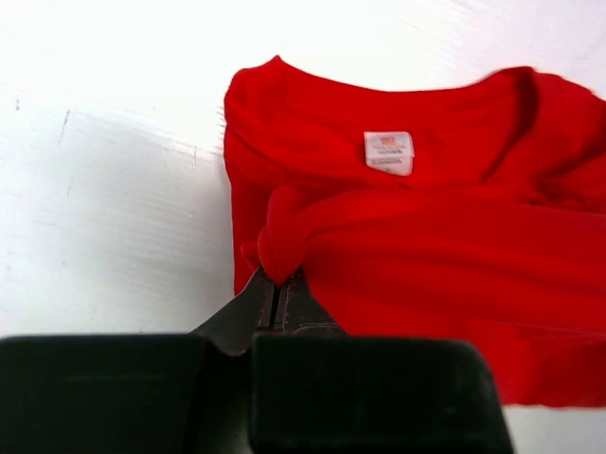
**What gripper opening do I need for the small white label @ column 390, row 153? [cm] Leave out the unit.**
2.7

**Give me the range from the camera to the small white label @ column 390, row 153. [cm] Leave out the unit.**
21.3

